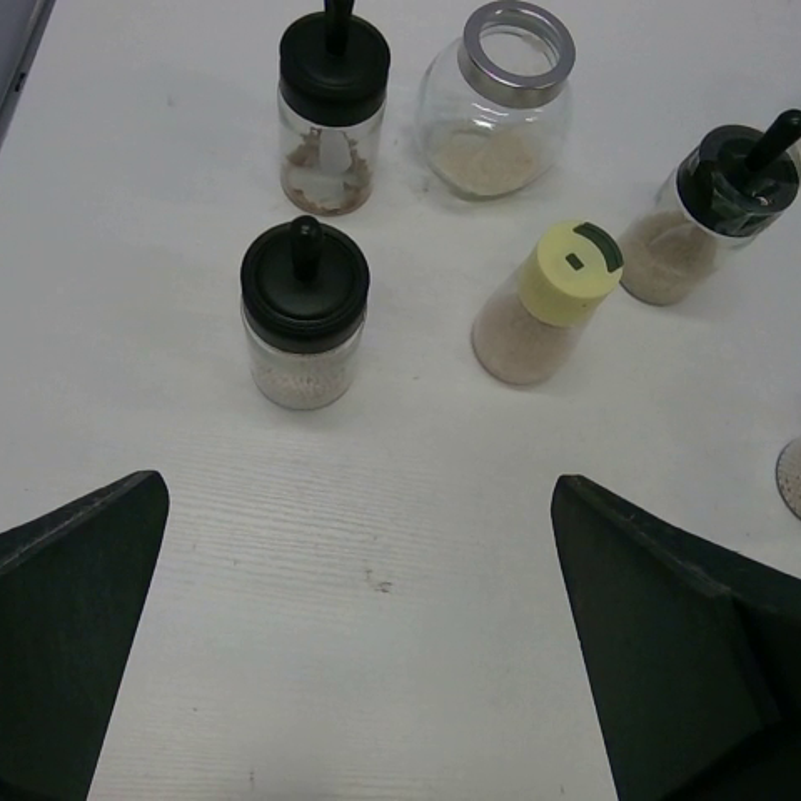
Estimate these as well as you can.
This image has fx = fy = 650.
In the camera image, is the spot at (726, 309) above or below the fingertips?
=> Above
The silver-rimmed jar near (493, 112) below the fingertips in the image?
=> No
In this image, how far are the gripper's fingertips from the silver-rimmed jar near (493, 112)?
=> Approx. 316 millimeters
